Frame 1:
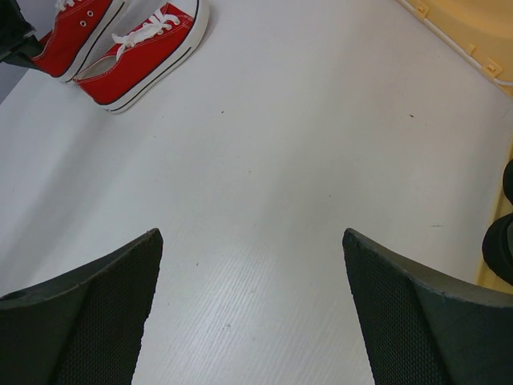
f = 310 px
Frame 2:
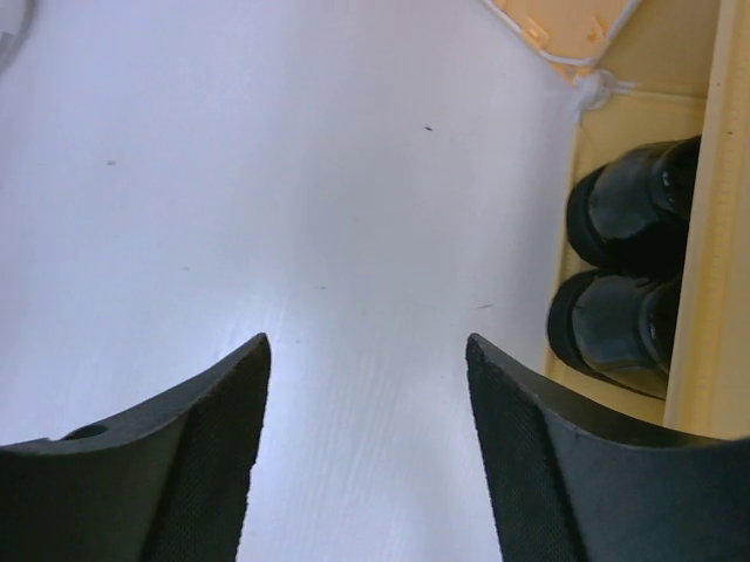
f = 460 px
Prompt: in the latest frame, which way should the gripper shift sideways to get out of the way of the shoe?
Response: left

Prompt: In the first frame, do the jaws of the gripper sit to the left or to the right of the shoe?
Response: right

